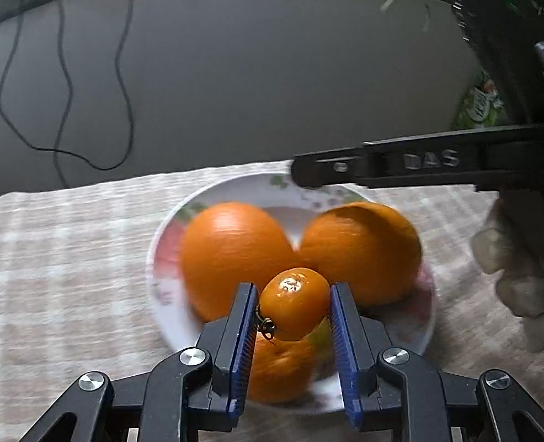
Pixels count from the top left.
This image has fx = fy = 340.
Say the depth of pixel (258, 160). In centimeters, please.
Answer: about 68.4 cm
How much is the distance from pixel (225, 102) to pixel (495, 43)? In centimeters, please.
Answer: about 51.9 cm
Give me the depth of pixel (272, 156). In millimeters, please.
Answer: about 689 mm
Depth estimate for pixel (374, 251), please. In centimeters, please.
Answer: about 16.3 cm
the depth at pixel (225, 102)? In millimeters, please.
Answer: about 568 mm
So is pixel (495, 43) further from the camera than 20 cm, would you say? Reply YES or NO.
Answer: NO
